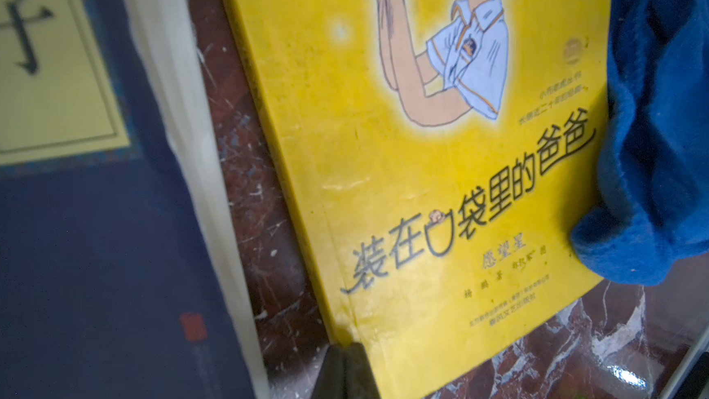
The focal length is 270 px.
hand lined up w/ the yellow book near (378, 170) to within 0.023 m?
nope
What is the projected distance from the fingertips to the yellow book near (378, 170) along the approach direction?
0.026 m
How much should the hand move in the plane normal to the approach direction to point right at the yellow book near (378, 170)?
right by 0.011 m, up by 0.055 m
